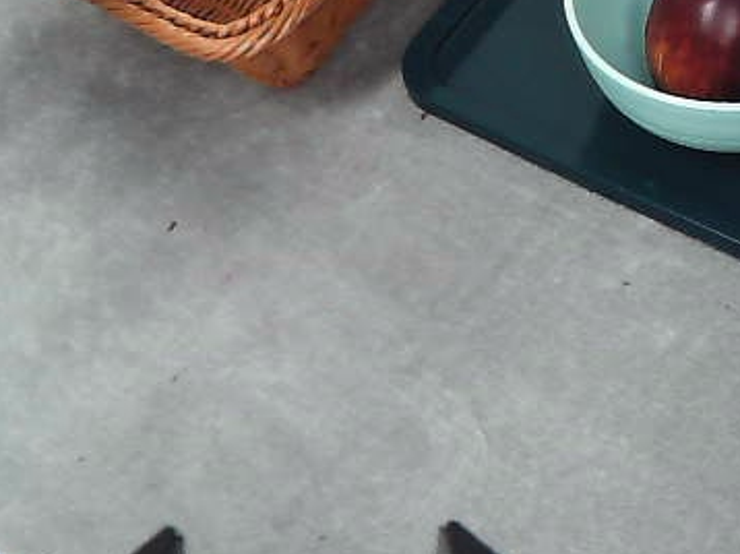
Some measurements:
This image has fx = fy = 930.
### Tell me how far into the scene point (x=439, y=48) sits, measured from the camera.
42.1 centimeters.

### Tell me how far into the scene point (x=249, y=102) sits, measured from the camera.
44.1 centimeters.

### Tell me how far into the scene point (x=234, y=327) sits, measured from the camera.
38.1 centimeters.

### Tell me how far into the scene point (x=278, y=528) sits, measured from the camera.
33.4 centimeters.

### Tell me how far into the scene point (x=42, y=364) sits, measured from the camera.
39.9 centimeters.

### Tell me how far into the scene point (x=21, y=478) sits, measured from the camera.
37.4 centimeters.

